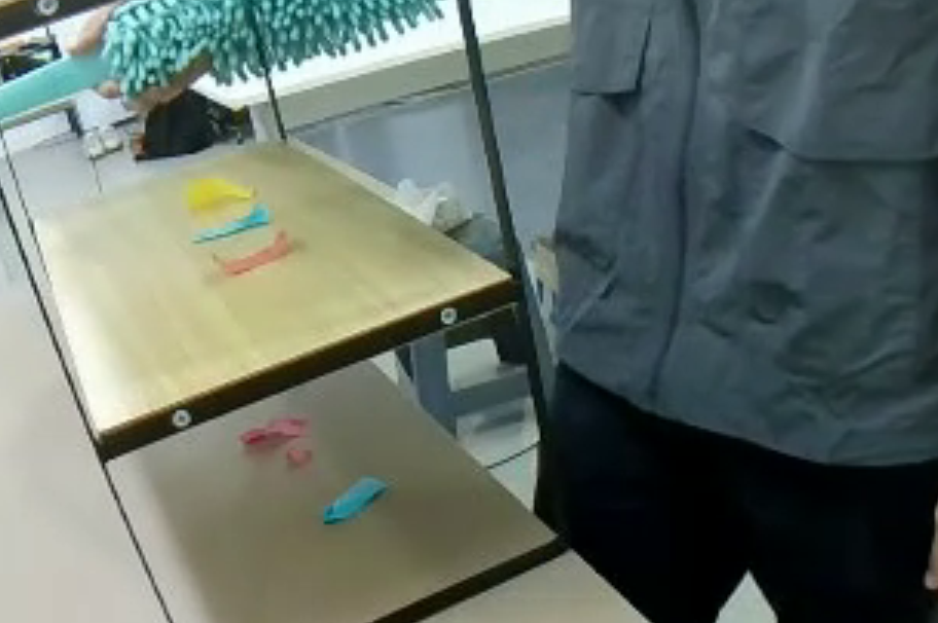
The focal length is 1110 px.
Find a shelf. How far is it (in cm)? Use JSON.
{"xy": [337, 303], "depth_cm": 51.6}
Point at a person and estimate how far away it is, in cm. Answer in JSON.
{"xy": [859, 100], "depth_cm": 54.8}
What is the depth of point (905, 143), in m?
0.547
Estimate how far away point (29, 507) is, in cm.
72.0
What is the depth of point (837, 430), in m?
0.655
